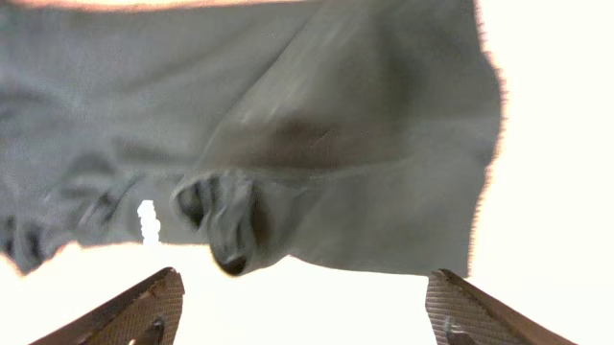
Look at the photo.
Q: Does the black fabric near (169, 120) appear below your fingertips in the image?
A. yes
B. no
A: B
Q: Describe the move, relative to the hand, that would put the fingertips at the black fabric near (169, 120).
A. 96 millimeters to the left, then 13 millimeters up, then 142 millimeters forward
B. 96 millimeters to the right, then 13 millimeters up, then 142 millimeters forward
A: A
